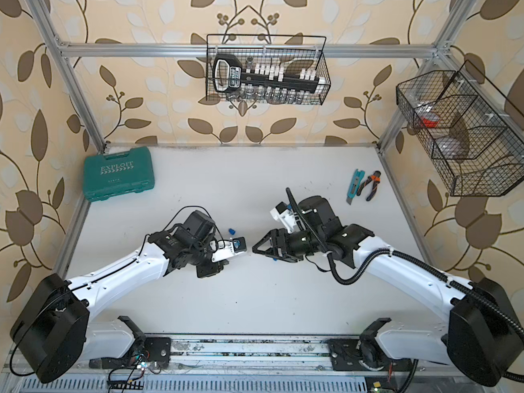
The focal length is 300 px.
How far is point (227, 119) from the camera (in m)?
1.169
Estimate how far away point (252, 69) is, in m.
0.835
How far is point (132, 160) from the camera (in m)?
1.115
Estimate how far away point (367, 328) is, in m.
0.690
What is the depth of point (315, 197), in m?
0.686
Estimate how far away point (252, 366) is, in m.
0.745
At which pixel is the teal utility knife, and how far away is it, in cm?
(354, 184), 109.3 cm
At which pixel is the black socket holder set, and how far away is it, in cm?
(228, 72), 85.1 cm
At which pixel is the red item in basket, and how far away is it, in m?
(428, 119), 0.821 m
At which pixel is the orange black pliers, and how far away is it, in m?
(375, 179), 1.099 m
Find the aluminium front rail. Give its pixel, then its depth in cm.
(197, 354), 76.6 cm
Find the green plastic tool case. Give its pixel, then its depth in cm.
(109, 173), 107.4 cm
